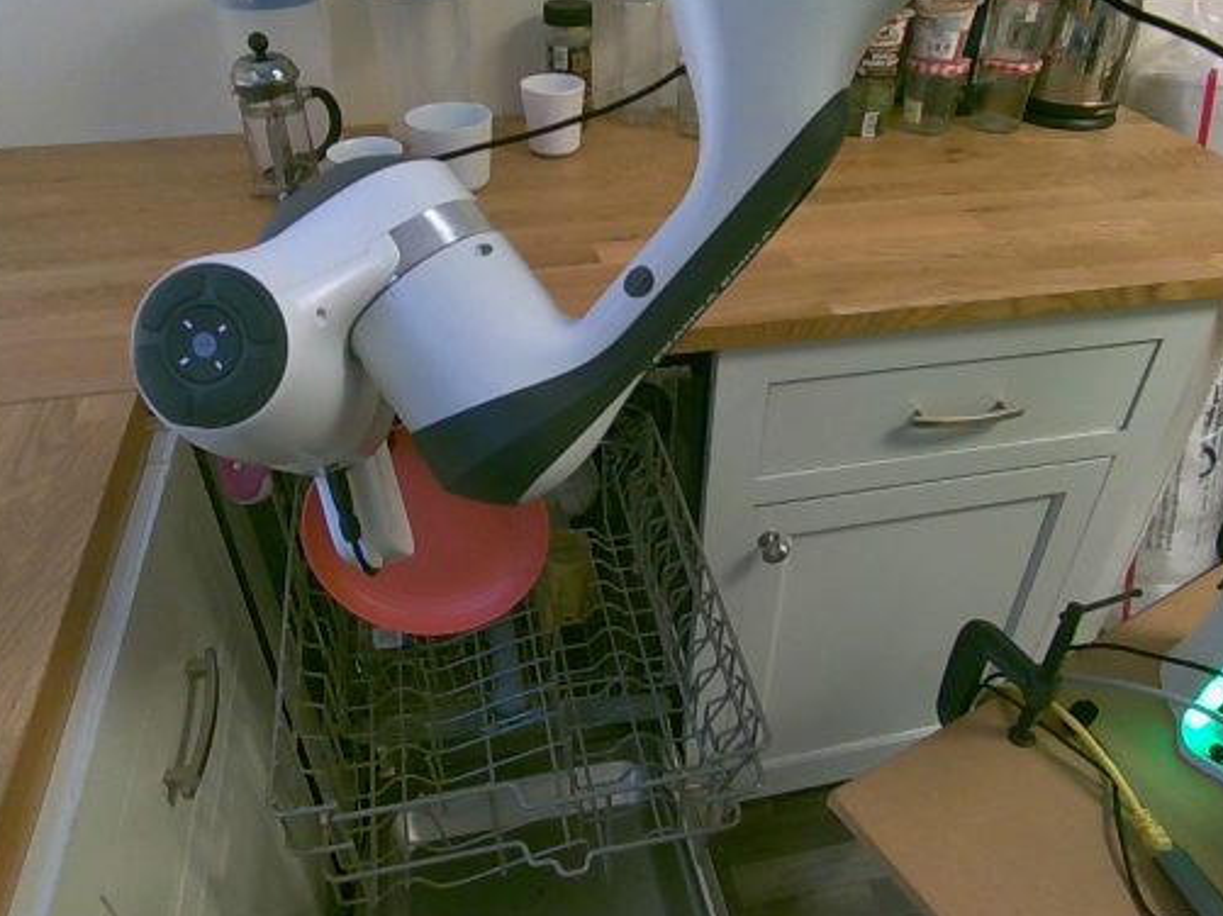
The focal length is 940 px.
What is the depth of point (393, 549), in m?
0.59
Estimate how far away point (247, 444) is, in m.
0.42
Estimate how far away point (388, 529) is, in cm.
58.3
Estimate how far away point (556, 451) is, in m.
0.43
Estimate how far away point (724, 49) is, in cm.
37.8
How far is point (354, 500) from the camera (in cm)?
56.3
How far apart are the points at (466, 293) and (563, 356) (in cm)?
5.4
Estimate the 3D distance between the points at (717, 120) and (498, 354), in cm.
13.8
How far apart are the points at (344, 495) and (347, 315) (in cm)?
15.5
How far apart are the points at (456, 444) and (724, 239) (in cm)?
15.0
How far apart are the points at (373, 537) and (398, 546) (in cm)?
3.9
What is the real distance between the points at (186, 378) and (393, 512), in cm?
23.4
